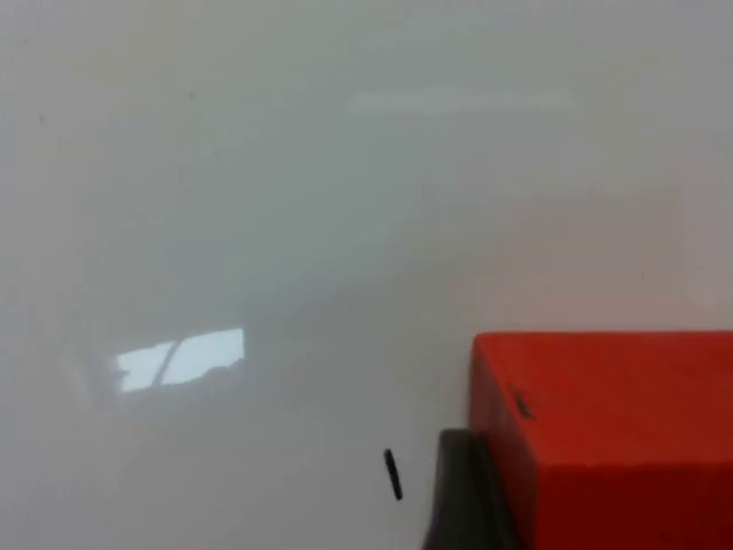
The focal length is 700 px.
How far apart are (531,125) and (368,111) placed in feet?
0.10

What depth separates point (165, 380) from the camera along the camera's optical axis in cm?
13.4

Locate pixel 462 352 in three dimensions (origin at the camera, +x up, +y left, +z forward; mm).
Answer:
(-11, -19, 134)

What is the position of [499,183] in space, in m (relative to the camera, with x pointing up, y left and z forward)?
(0.020, -0.024, 0.127)

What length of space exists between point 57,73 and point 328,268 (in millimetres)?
58

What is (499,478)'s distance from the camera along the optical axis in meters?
0.10

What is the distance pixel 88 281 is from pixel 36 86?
3.5cm

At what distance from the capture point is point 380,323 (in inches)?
5.23

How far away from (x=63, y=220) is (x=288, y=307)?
4.3 centimetres

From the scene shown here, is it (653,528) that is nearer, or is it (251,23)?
(653,528)

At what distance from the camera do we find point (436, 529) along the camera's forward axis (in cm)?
8.4

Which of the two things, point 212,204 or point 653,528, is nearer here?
point 653,528

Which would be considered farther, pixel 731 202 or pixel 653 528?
pixel 731 202

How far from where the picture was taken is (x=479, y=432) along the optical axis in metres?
0.12

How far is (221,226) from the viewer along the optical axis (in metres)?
0.13

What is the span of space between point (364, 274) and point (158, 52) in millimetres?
53

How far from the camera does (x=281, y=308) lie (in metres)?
0.13

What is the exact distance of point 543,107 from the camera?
124 mm

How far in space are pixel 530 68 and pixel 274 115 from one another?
0.05m

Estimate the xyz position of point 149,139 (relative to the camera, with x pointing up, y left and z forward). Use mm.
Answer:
(28, 38, 125)

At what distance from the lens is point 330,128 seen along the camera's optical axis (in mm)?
125
